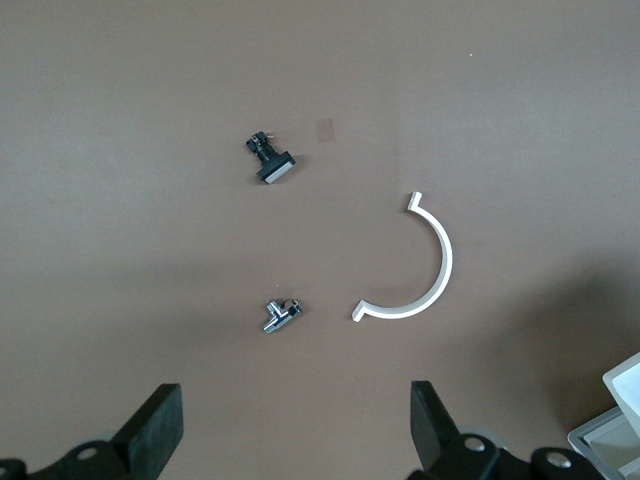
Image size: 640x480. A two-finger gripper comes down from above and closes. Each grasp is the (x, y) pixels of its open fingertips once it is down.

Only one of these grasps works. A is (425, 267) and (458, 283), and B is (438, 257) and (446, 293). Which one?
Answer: A

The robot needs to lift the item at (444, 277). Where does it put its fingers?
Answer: [[429, 277], [449, 287]]

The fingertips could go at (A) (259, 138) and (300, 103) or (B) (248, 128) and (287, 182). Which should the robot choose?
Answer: B

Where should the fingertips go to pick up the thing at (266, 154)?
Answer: [[249, 173], [280, 145]]

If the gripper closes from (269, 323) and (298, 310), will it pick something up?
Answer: No

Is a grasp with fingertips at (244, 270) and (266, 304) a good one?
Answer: No

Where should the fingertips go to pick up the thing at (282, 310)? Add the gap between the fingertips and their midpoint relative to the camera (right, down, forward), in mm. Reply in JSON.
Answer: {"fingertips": [[268, 293], [290, 327]], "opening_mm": 57, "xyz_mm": [-61, 94, 550]}

